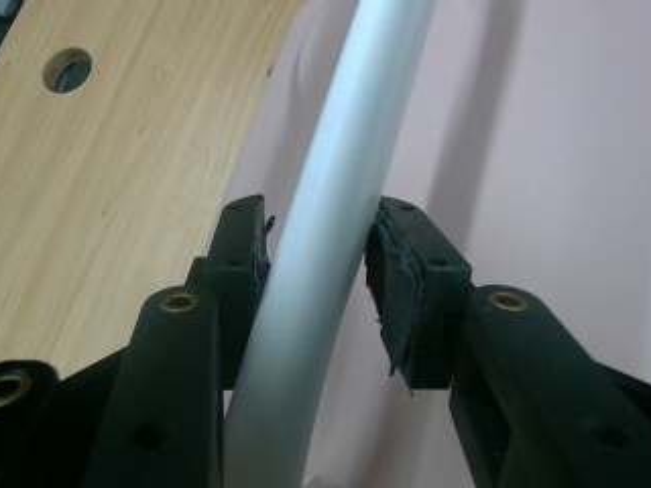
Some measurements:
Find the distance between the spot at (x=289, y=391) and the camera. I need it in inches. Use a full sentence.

The camera sees the spot at (x=289, y=391) at a depth of 3 inches.

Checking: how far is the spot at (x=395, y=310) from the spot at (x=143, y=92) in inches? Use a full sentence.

From the spot at (x=395, y=310) to the spot at (x=143, y=92) it is 14 inches.

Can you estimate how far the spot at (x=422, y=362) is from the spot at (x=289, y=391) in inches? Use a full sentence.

Going straight from the spot at (x=289, y=391) to the spot at (x=422, y=362) covers 1 inch.

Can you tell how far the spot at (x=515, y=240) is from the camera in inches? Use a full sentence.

The image puts the spot at (x=515, y=240) at a depth of 8 inches.

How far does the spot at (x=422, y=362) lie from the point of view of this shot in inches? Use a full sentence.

The range from the camera to the spot at (x=422, y=362) is 3 inches.

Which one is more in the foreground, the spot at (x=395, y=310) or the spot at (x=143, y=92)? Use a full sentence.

Comparing how far the spot at (x=395, y=310) and the spot at (x=143, y=92) are from the camera, the nearer is the spot at (x=395, y=310).

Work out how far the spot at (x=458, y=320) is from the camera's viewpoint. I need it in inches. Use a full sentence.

The spot at (x=458, y=320) has a depth from the camera of 3 inches.

